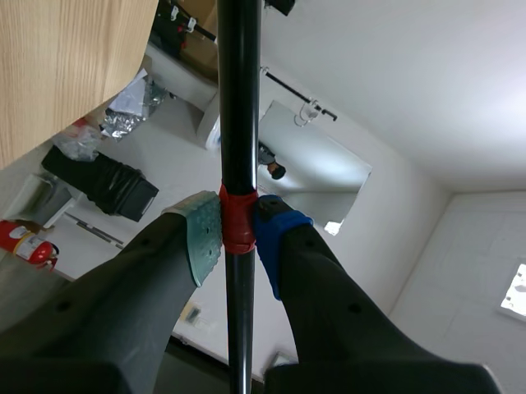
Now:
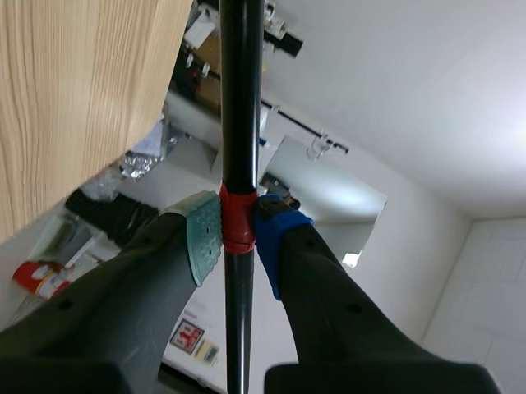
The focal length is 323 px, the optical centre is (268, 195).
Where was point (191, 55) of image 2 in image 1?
[175, 7]
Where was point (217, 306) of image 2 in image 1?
hidden
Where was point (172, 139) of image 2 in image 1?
[155, 99]
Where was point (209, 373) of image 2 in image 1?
[190, 332]
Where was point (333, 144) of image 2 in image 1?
[321, 110]
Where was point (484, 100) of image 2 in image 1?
[475, 72]
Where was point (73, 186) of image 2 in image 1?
[44, 138]
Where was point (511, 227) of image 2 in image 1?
[488, 201]
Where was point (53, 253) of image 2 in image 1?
[30, 213]
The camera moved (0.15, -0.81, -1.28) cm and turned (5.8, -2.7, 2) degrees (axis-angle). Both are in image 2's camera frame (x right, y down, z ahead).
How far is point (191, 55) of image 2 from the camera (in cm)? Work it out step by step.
In image 1: (175, 7)
Lens distortion: small
With the camera's turn undone = (175, 7) rotated by (-5.8, 2.7, -2) degrees = (190, 53)
Disparity in y = 53 - 55 = -2 px, too small to triangulate
Estimated depth ≈ 166.1 cm
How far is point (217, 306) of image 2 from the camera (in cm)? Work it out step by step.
In image 1: hidden, so can't triangulate
Estimated depth ≈ 238.0 cm
